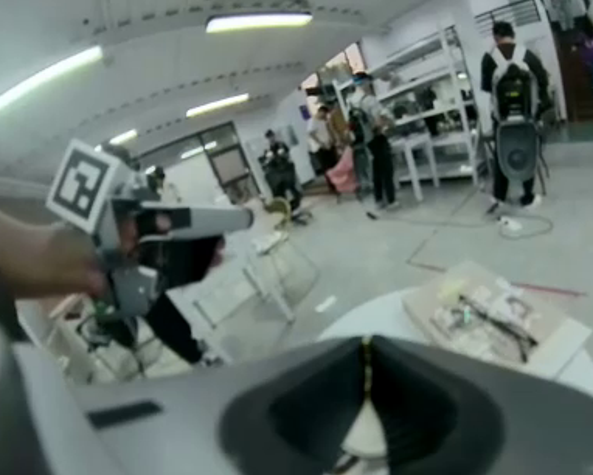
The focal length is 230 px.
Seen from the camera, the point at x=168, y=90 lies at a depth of 3.57 metres.
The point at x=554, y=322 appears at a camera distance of 0.18 metres.
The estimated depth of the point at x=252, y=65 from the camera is 3.88 metres.
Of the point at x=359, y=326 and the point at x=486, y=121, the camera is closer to the point at x=359, y=326.
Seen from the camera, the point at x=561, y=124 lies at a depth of 1.92 metres.
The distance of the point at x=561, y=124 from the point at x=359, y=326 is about 4.75 metres.
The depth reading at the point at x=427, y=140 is 2.45 metres.
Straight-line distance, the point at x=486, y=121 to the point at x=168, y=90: 4.95 metres.
